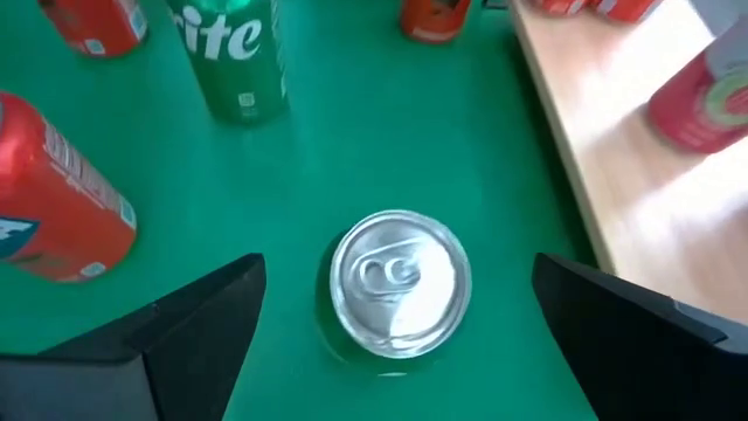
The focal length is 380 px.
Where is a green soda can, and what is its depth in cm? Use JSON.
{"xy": [227, 27], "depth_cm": 22.0}
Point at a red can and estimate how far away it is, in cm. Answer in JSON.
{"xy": [102, 25], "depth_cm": 28.9}
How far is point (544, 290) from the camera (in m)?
0.103
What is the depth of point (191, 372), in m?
0.069
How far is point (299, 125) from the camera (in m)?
0.312
